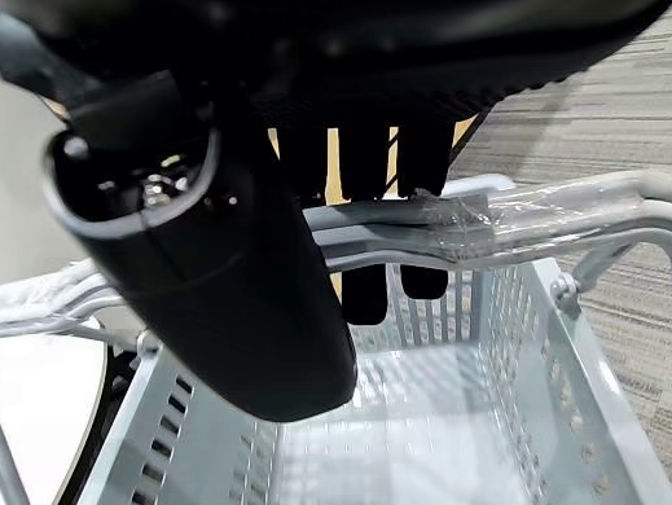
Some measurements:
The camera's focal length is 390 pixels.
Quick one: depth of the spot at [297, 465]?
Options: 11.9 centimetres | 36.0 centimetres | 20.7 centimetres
36.0 centimetres
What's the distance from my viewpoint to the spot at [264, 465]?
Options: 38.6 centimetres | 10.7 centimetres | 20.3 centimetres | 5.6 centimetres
38.6 centimetres
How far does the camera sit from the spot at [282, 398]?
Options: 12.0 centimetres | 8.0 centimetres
8.0 centimetres
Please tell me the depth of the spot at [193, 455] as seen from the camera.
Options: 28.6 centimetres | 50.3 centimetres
28.6 centimetres
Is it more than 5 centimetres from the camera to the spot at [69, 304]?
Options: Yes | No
Yes
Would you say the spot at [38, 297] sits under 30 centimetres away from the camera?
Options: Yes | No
Yes
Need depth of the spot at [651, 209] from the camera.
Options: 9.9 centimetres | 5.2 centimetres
9.9 centimetres
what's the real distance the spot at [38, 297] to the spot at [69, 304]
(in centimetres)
1.2 centimetres.
